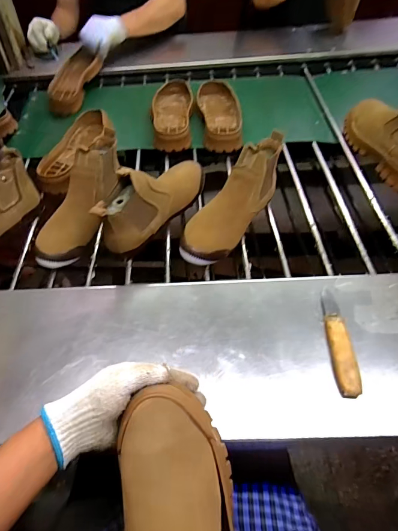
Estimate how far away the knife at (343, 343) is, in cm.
48.7
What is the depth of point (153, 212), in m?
0.599
